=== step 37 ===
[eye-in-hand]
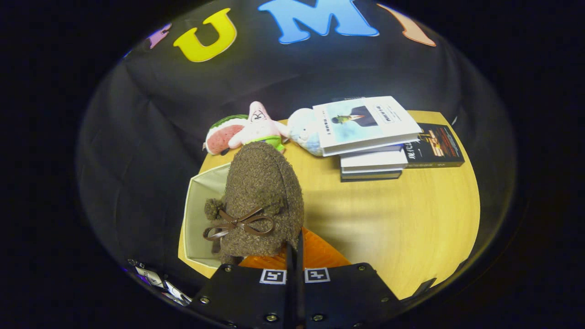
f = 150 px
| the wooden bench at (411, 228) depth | 261 mm |
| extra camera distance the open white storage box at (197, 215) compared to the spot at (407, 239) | 78 mm |
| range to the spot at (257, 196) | 119 mm |
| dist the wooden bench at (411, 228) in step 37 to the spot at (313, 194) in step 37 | 293 mm |
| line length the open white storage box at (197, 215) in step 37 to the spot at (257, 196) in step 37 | 340 mm |
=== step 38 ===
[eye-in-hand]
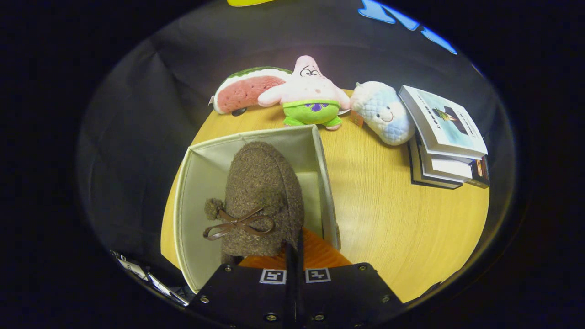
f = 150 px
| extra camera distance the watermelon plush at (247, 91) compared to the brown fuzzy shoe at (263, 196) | 223 mm |
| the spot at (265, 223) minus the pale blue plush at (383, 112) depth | -142 mm |
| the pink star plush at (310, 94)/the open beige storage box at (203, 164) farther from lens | the pink star plush |
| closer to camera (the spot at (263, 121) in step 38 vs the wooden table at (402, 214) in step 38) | the wooden table at (402, 214) in step 38 |
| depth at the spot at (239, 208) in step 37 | 116 mm |
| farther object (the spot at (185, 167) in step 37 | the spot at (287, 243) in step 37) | the spot at (185, 167) in step 37 |
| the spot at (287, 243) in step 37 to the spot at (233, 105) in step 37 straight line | 718 mm |
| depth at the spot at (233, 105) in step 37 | 606 mm |
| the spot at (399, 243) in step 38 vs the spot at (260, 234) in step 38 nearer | the spot at (260, 234) in step 38 |
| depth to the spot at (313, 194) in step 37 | 407 mm |
